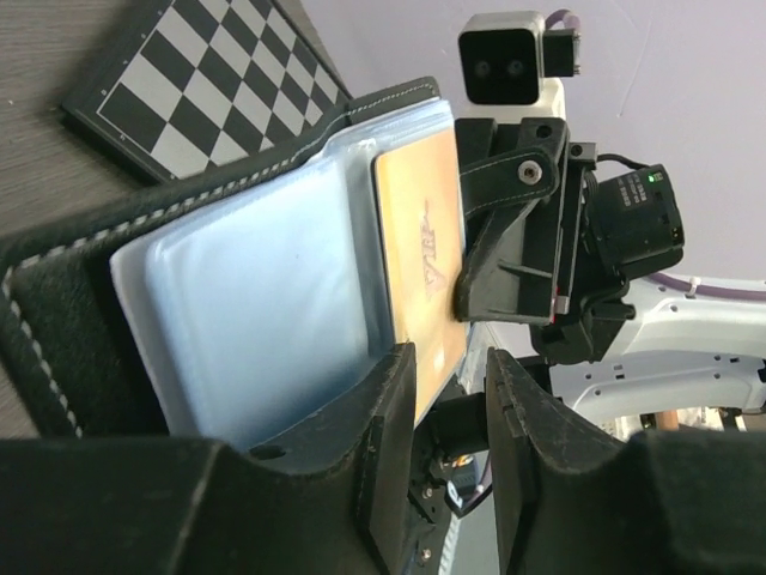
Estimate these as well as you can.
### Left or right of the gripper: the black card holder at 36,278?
Pretty sure it's left.

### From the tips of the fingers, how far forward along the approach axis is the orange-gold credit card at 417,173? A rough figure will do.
0.05 metres ahead.

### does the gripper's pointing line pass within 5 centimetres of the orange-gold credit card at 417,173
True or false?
True

